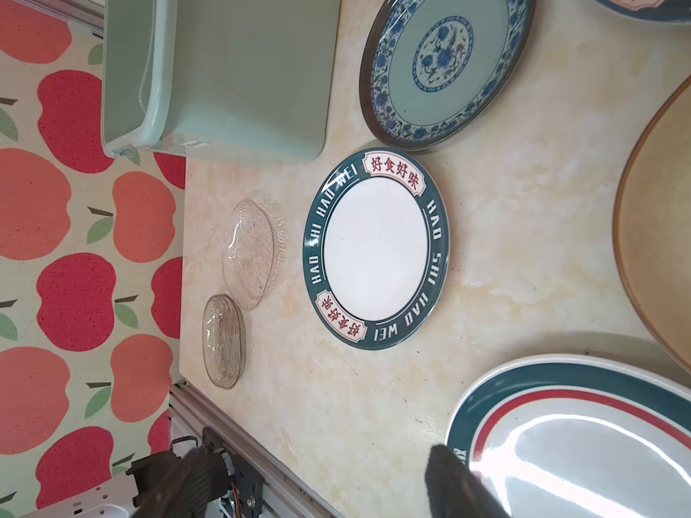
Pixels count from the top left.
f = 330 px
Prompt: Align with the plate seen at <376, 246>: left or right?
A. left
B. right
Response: B

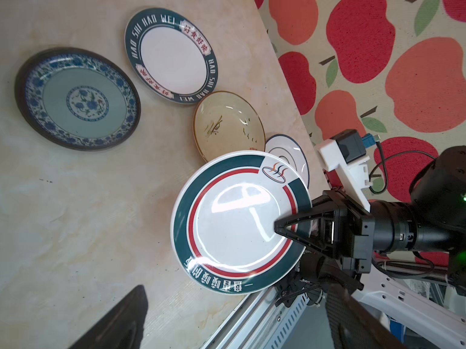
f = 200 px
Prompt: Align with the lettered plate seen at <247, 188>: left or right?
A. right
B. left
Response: A

